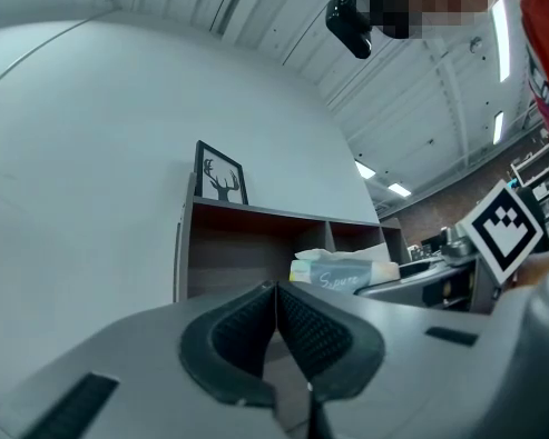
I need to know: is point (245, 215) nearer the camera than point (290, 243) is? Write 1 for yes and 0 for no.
1
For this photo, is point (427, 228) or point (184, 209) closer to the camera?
point (184, 209)
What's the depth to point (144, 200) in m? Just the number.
0.320
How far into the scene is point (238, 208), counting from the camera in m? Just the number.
0.288
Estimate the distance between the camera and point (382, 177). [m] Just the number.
3.175
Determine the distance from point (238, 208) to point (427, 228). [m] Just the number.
5.443
